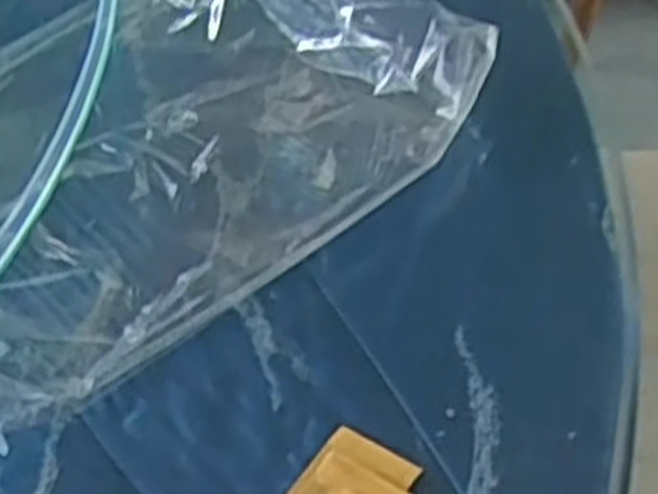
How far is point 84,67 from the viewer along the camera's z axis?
19.03 inches

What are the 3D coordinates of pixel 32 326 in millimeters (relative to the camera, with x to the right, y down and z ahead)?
(-108, 29, 394)

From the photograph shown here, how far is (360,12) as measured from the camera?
19.05 inches

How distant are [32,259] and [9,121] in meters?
0.075

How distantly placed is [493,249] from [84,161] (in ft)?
0.563

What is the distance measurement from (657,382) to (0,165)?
1.713 ft

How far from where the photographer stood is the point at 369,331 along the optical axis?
1.337ft

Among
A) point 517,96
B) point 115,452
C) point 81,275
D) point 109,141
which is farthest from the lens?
point 517,96

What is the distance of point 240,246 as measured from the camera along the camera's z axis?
1.414ft

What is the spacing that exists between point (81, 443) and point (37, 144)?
14.6cm

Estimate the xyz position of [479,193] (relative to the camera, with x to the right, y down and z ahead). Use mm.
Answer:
(64, -23, 475)

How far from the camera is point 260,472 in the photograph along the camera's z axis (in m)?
0.361

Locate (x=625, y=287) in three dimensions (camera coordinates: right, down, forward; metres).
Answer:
(0.116, 0.016, 0.438)

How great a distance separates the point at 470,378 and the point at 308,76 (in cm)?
16.4

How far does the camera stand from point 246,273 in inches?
16.52

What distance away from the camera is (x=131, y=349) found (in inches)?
15.38

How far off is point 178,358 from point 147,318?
21mm

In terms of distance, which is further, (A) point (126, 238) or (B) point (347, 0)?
(B) point (347, 0)

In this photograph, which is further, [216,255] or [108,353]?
[216,255]

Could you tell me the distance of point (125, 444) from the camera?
36.7cm

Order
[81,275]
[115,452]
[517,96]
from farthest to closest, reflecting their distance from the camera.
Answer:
[517,96] > [81,275] > [115,452]

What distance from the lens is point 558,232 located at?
45.8 centimetres

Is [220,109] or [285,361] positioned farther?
[220,109]
